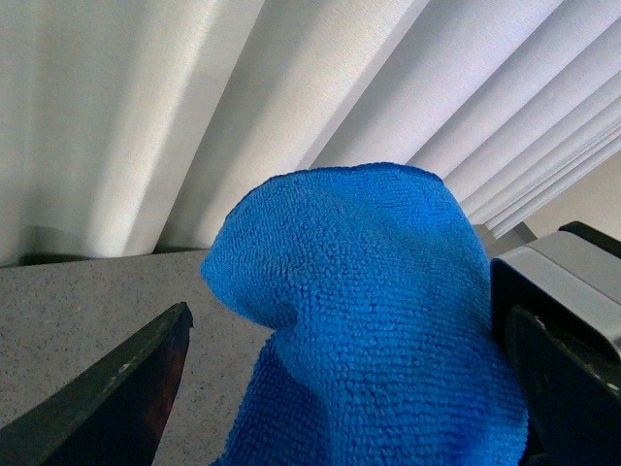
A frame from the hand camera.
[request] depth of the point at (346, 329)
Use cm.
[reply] 9.4 cm
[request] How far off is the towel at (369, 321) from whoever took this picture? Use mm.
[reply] 95 mm
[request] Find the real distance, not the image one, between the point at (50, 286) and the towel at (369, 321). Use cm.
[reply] 43.6 cm
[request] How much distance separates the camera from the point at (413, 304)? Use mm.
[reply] 99 mm
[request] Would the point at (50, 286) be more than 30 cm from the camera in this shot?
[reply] yes
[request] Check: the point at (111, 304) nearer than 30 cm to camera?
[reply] no
